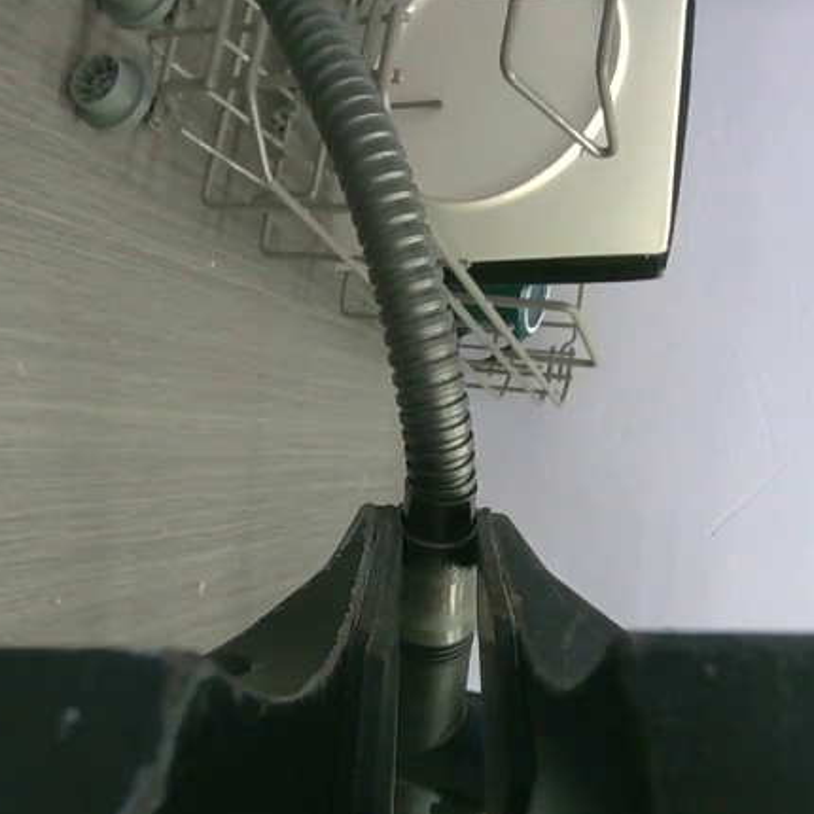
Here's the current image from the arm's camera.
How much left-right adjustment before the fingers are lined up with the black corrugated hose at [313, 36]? 2 cm left or so.
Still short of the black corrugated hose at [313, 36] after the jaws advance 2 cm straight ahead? yes
